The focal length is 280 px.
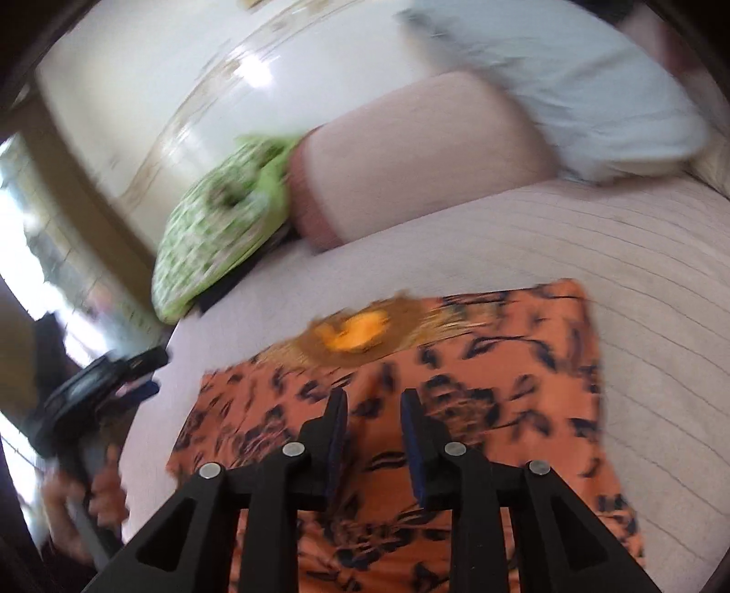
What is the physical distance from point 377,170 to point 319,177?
0.361 feet

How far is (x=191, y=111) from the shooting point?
559mm

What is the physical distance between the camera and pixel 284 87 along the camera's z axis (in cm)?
52.2

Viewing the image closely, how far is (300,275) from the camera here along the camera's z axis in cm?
49.9

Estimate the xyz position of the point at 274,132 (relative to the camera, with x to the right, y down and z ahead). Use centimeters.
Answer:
(-27.1, -53.1, 62.7)

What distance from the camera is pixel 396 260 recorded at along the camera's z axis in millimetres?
374

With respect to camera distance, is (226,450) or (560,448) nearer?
(560,448)

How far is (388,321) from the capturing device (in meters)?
0.274

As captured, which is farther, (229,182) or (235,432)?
(229,182)

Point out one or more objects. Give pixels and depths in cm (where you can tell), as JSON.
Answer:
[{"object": "green patterned pillow", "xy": [219, 219], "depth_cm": 40.0}, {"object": "pink bolster", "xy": [411, 151], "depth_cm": 37.8}, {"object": "pale blue pillow", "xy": [570, 82]}, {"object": "pale quilted bed", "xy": [616, 237]}]

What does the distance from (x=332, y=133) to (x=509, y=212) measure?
351 mm

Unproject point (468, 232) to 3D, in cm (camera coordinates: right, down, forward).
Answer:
(12.7, -11.4, 33.4)

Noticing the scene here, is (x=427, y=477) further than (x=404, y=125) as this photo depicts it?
No

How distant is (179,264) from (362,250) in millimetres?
387

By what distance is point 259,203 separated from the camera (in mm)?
430

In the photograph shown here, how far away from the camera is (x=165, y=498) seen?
27.4 cm

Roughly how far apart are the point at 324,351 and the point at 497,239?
0.778ft

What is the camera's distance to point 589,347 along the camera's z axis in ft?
0.453
